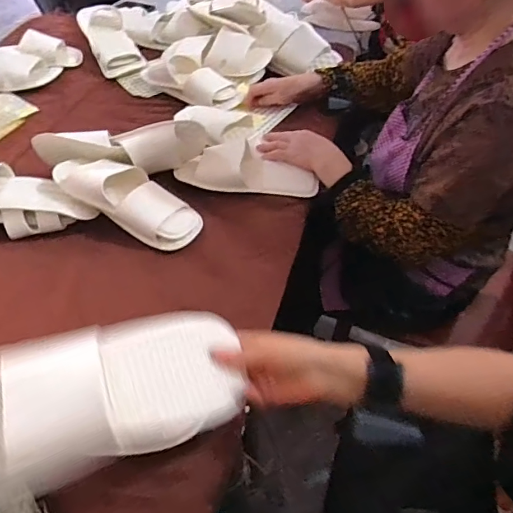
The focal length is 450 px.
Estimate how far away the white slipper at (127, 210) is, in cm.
75.7
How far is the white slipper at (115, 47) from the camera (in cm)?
116.9
